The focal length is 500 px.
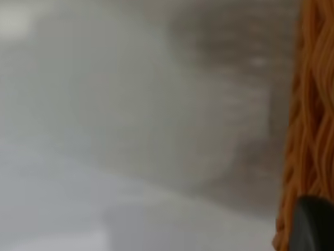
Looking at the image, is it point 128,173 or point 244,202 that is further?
point 244,202

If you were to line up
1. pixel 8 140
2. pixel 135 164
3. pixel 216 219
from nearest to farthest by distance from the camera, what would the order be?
pixel 8 140, pixel 135 164, pixel 216 219

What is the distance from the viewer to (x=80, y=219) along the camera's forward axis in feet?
0.579

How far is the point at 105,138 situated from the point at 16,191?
0.033 meters

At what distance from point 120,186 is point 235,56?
0.061 meters

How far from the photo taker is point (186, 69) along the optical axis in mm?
170

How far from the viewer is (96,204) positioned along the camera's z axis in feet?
0.580

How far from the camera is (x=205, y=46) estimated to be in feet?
0.557

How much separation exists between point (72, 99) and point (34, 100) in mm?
12

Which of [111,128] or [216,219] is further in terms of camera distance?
[216,219]

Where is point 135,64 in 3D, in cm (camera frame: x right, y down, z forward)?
(-1.0, -2.0, 16.3)

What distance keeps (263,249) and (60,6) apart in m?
0.130

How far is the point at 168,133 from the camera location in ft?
0.580

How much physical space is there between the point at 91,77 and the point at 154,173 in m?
0.044

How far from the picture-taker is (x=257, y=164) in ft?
0.640

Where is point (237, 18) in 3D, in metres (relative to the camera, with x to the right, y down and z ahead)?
(0.024, -0.036, 0.170)

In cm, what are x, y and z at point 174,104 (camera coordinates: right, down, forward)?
(0.3, -0.7, 17.3)

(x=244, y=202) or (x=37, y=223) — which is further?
(x=244, y=202)

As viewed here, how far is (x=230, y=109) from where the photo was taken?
18.2 cm

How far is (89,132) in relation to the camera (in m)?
0.166

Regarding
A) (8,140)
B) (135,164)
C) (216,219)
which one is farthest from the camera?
(216,219)

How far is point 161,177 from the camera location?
18.3cm
